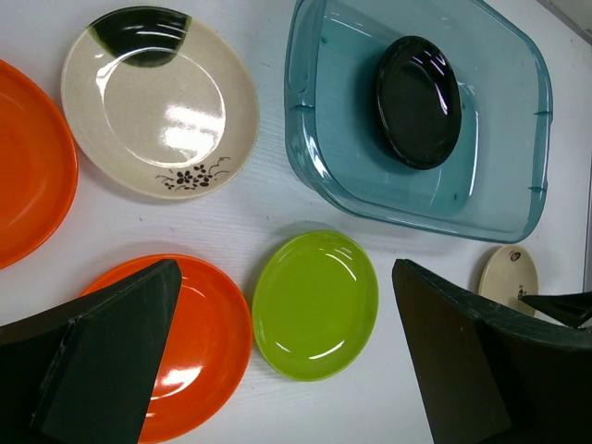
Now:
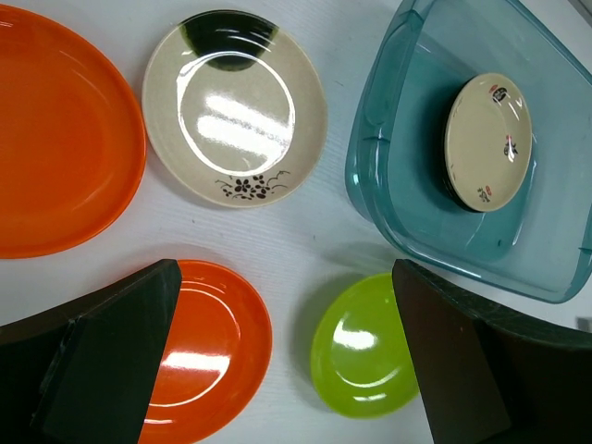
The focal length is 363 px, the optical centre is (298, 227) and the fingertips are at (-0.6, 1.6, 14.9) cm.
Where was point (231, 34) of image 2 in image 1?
[145, 30]
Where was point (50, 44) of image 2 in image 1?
out of view
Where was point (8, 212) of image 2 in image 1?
out of view
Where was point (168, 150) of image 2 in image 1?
[101, 153]
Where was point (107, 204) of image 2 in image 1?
[45, 215]
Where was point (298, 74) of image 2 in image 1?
[220, 61]
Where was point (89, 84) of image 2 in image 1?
[3, 98]
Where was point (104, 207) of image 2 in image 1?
[42, 218]
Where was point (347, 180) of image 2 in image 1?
[289, 157]
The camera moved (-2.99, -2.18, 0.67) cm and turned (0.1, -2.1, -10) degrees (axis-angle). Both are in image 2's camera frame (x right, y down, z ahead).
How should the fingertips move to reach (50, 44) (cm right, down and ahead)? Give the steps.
In image 1: out of view, so can't triangulate
Depth ≈ 22.6 cm
Right of the camera ≈ -15.7 cm
Down from the camera ≈ -11.5 cm
From the fingertips = (right, down, depth) - fingertips = (-15.7, -11.5, 22.6) - (-0.6, 1.6, 14.9) = (-15.1, -13.1, 7.7) cm
Would the fingertips close on that exact spot? no
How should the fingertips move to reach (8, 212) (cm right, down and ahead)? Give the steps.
In image 1: out of view, so can't triangulate
Depth ≈ 22.8 cm
Right of the camera ≈ -18.5 cm
Down from the camera ≈ -0.9 cm
From the fingertips = (right, down, depth) - fingertips = (-18.5, -0.9, 22.8) - (-0.6, 1.6, 14.9) = (-17.9, -2.5, 7.9) cm
Would the fingertips close on that exact spot? no
